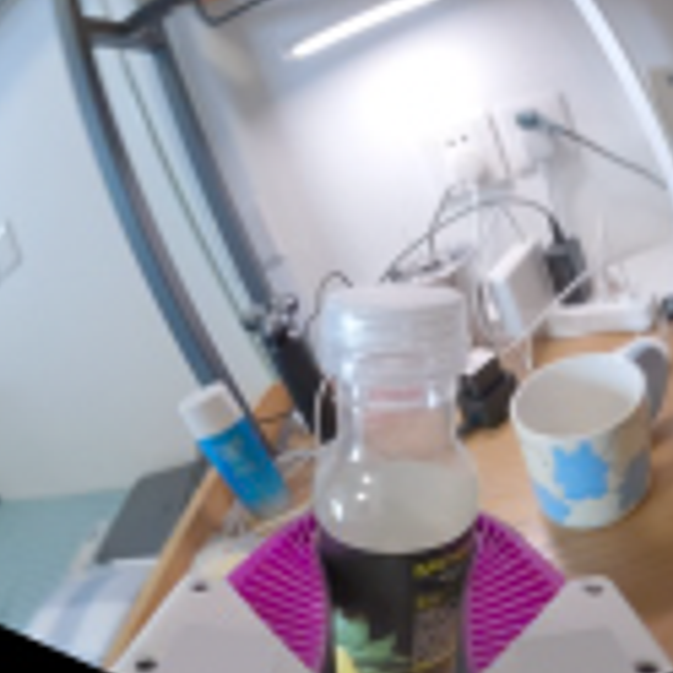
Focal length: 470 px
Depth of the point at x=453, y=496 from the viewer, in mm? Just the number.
106
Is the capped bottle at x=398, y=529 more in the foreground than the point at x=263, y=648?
no
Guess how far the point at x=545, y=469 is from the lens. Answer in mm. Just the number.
355
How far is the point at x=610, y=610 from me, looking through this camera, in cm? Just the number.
7.4
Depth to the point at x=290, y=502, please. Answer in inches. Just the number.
21.6
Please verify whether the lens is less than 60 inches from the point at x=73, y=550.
yes
